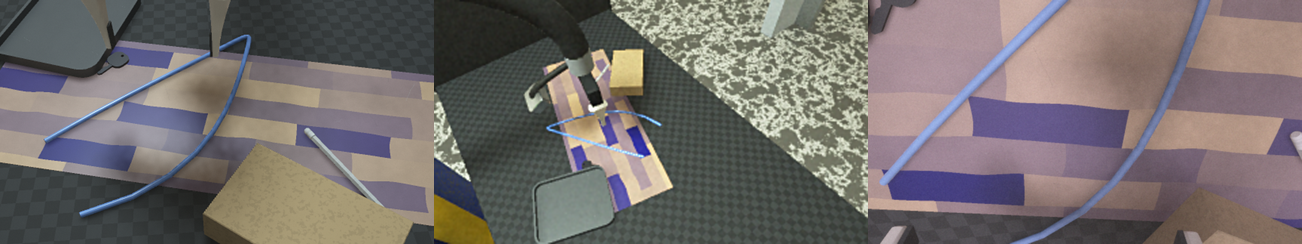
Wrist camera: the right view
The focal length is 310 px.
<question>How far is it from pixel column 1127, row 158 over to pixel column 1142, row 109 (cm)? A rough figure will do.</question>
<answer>The direct distance between pixel column 1127, row 158 and pixel column 1142, row 109 works out to 4 cm.</answer>
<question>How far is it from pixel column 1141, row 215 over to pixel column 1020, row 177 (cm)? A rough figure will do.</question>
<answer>The direct distance between pixel column 1141, row 215 and pixel column 1020, row 177 works out to 10 cm.</answer>
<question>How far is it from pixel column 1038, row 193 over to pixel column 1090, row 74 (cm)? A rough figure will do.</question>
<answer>The direct distance between pixel column 1038, row 193 and pixel column 1090, row 74 works out to 11 cm.</answer>
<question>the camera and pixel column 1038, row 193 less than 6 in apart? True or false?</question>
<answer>false</answer>
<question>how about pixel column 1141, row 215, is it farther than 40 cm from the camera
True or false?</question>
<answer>false</answer>
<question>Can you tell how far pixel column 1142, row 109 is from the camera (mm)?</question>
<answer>From the viewpoint of this photo, pixel column 1142, row 109 is 199 mm away.</answer>
